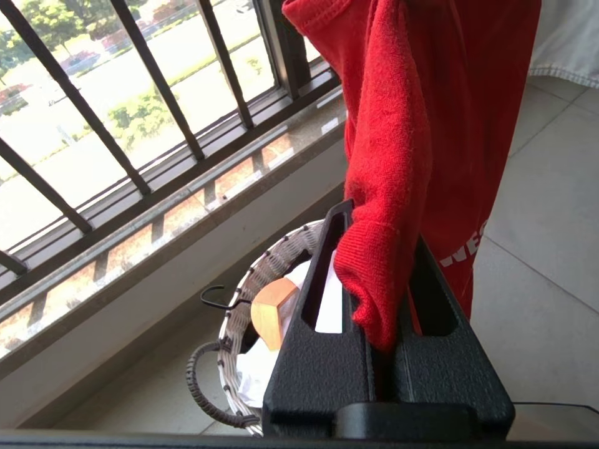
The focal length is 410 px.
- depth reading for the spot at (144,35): 0.74 m
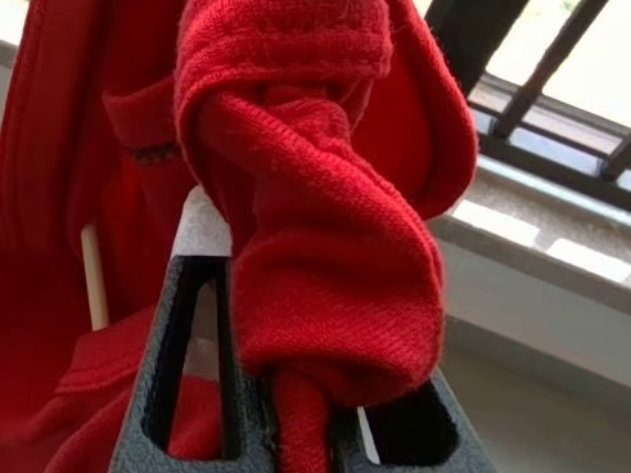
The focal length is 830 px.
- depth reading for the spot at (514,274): 1.05 m
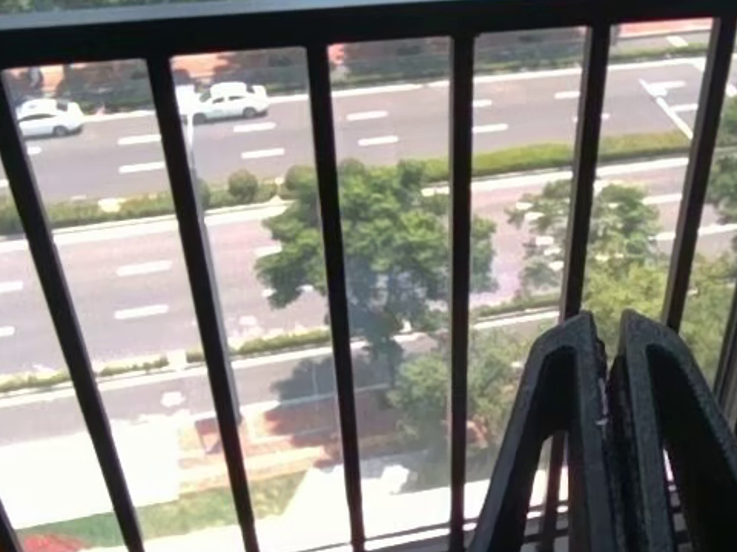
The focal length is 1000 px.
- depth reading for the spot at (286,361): 1.09 m
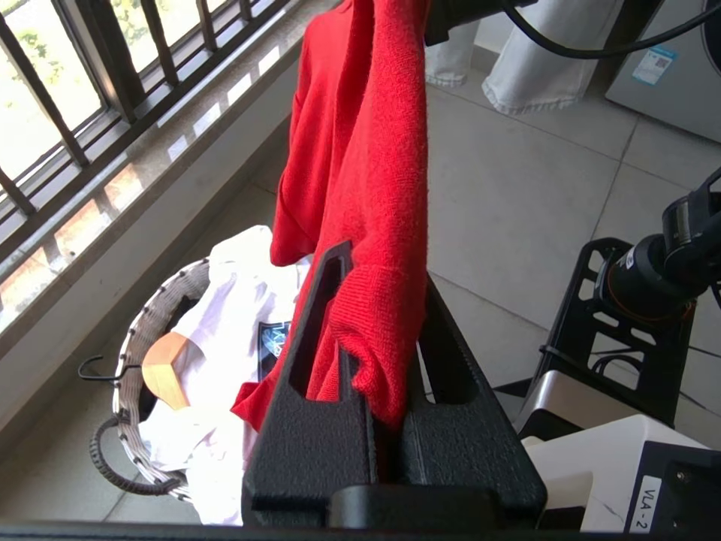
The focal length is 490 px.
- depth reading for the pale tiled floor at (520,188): 1.34 m
